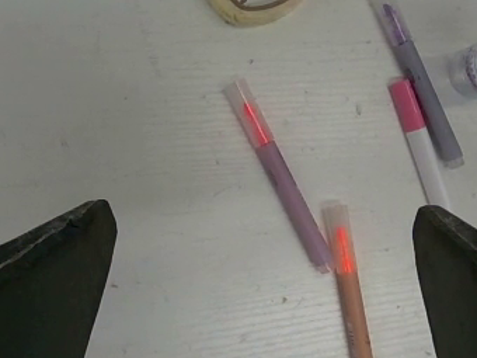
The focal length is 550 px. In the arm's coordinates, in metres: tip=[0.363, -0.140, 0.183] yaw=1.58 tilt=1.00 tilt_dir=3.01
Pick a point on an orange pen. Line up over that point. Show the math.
Orange pen: at (334, 212)
Going straight down, the gripper lands at: (212, 211)
Gap right in the image ≈ 0.070 m
Gap up in the image ≈ -0.001 m
Image right, in the arm's axes = (cos(yaw), sin(yaw)) = (cos(1.58), sin(1.58)) = (-0.009, 1.000)
Image up, in the arm's axes = (-sin(yaw), cos(yaw)) = (-1.000, -0.009)
Move = gap right × image right + gap up × image up = 0.070 × (-0.009, 1.000) + (-0.001) × (-1.000, -0.009) = (0.000, 0.070) m
Target = tip + move = (0.363, -0.140) + (0.000, 0.070) = (0.363, -0.070) m
Distance to move = √(0.000² + 0.070²) = 0.070 m
Lined up before the move (within 0.02 m)? 0.070 ≥ 0.02, so no
